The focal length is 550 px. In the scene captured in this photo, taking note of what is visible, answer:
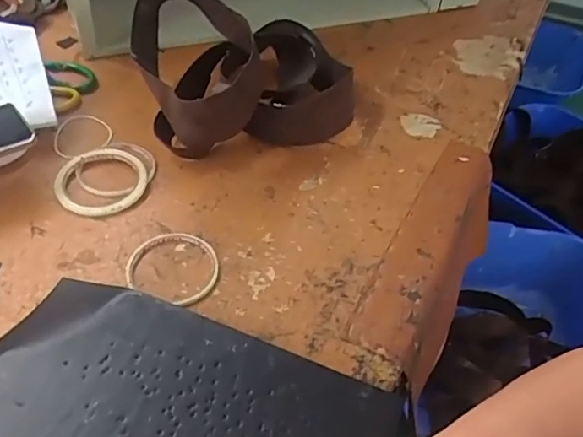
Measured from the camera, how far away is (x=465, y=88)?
78.8 cm

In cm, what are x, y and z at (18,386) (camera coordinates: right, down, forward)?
(-20.3, 12.5, 41.2)

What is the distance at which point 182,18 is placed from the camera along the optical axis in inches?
29.35

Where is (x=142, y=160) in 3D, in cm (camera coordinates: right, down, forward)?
(-16.6, -6.5, 61.9)

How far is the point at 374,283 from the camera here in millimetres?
531

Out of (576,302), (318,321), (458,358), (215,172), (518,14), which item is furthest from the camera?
(576,302)

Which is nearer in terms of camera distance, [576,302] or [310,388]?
[310,388]

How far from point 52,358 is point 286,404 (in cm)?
18.5

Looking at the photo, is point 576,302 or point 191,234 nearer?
point 191,234

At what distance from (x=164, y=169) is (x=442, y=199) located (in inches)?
12.35

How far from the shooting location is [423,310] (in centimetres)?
51.2

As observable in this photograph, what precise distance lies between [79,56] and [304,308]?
517 mm

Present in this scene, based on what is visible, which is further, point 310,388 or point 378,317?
point 378,317

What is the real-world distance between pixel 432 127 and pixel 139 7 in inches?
15.54

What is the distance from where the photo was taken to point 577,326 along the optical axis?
137.9cm

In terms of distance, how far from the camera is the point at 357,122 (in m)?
0.711

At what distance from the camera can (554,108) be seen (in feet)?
5.910

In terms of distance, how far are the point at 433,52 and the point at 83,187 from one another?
1.855ft

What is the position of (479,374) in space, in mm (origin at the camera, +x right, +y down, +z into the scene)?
(374, 310, 1103)

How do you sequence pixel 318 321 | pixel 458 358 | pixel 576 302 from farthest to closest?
pixel 576 302 → pixel 458 358 → pixel 318 321

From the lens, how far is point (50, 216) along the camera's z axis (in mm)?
562

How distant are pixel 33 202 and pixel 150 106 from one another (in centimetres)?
17.2

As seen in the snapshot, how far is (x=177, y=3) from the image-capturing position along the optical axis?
2.319 ft
